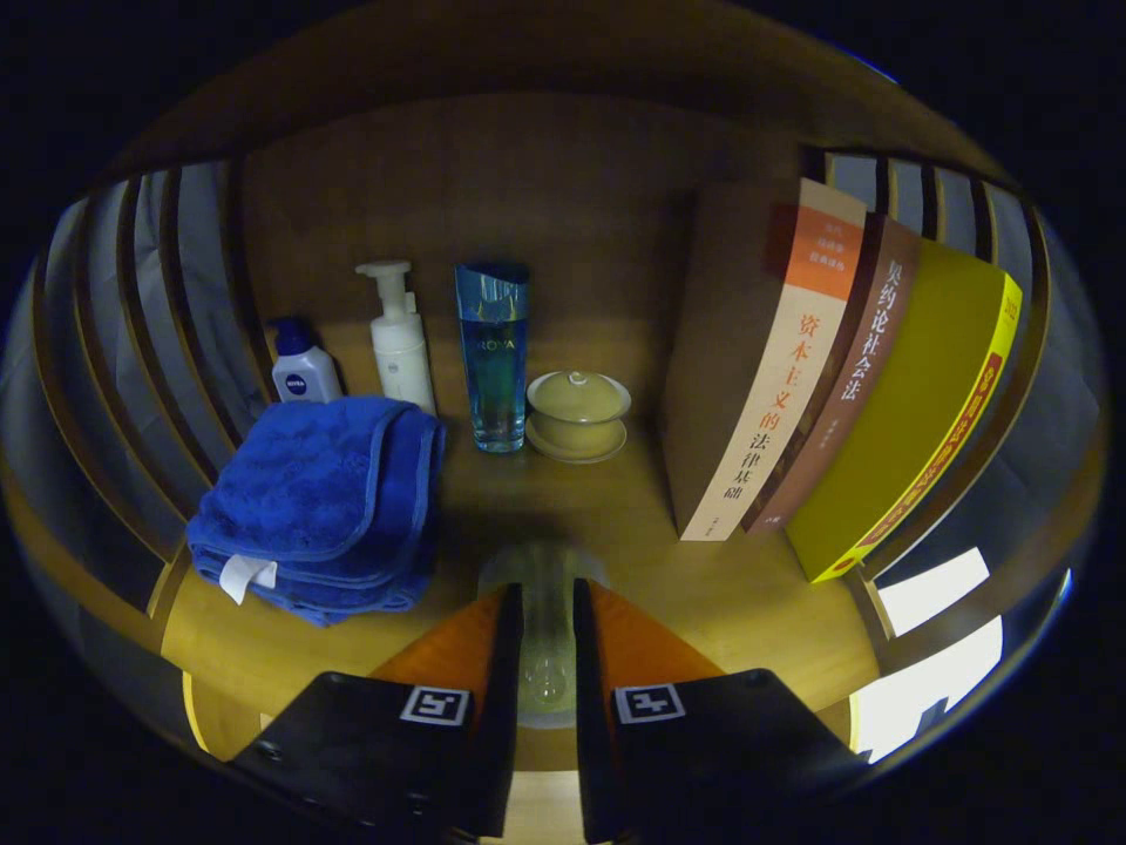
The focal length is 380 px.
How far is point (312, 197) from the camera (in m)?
0.214
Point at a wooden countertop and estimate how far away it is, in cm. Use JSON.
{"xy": [721, 587], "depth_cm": 22.6}
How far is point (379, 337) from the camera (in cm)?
27.6
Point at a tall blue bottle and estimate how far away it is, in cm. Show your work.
Pixel: (493, 358)
Opposite edges: (462, 358), (526, 358)
Size in the image = 526 - 462 = 64 px
True size: about 4.7 cm
Depth = focal length * true size / size in the image = 380 * 4.7 / 64 = 27.9 cm
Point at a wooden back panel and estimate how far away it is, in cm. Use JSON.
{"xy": [513, 188], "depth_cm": 23.1}
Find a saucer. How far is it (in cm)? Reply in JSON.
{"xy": [580, 457], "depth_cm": 31.7}
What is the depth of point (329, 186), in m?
0.210
